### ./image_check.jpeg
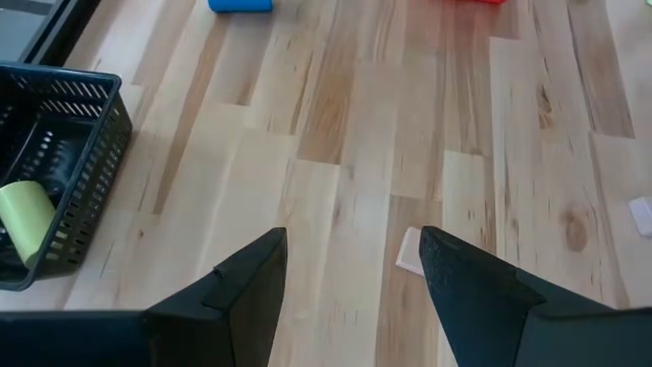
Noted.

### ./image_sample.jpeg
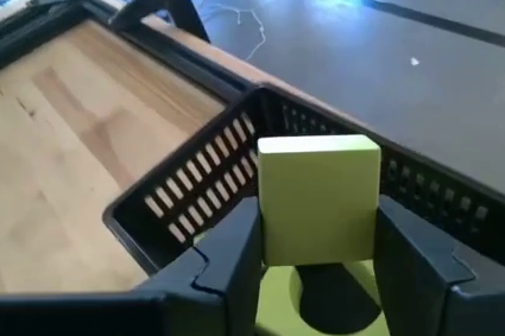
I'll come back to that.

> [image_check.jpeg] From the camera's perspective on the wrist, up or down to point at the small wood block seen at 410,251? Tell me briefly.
Down, toward the small wood block seen at 410,251.
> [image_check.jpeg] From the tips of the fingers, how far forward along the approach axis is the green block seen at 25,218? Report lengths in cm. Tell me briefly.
Estimated 11.2 centimetres.
